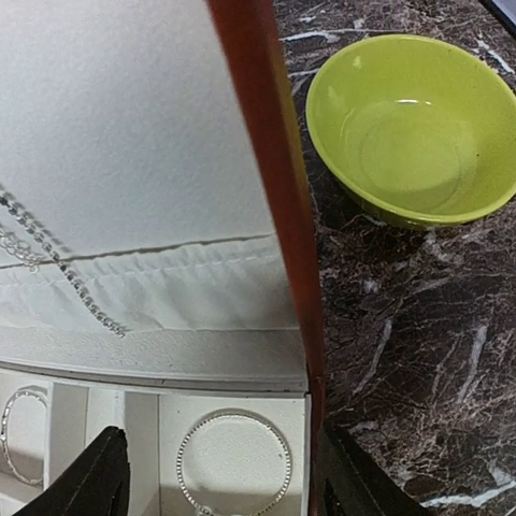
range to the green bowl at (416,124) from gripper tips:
7.7 inches
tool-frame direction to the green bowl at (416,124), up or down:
up
